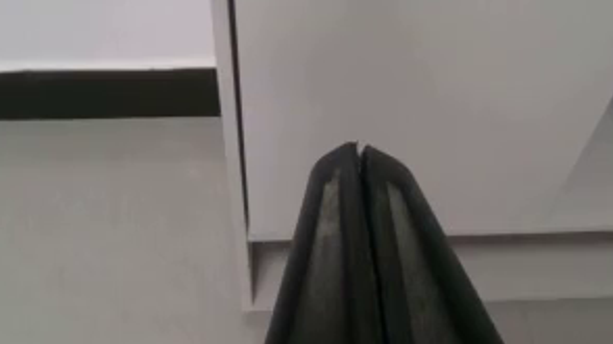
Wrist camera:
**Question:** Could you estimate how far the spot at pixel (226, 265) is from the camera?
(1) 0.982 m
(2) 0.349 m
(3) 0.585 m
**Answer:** 3

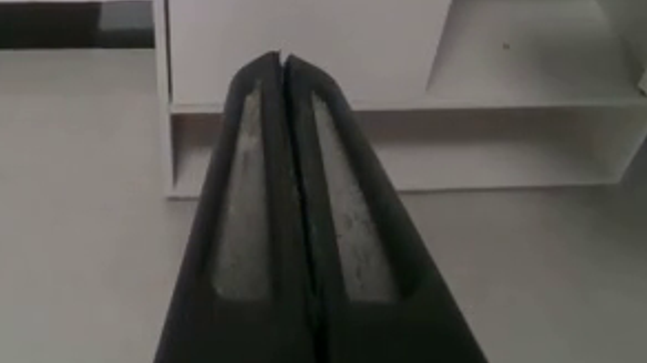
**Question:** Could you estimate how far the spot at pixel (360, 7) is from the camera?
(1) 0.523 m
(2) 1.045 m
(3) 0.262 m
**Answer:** 1

